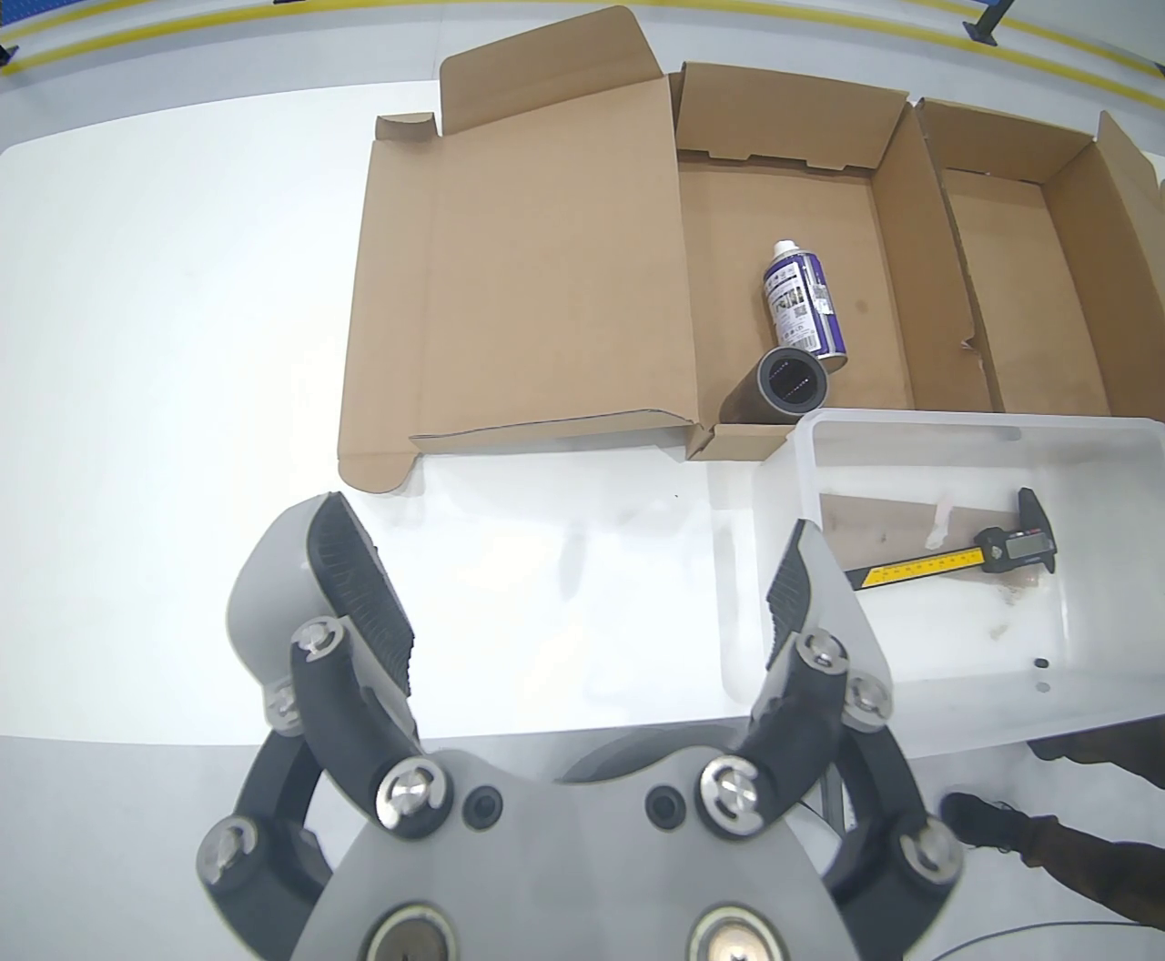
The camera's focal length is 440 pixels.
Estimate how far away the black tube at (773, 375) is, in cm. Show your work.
True size ≈ 5.0 cm
Opposite edges: (773, 349), (773, 423)
Size in the image = 423 - 349 = 74 px
Distance = focal length × true size / size in the image = 440 × 5.0 / 74 = 29.7 cm
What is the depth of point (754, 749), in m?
0.068
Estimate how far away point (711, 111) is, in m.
0.360
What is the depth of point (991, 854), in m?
0.300
